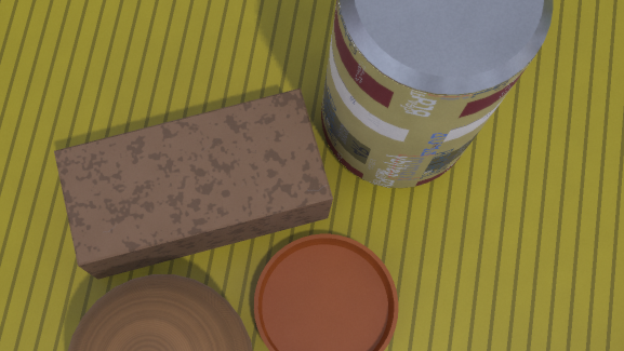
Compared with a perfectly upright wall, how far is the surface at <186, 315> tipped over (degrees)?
about 53°
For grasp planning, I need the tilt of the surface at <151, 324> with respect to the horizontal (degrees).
about 23°
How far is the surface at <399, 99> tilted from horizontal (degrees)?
about 90°
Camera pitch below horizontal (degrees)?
about 75°
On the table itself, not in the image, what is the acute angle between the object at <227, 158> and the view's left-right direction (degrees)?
about 16°
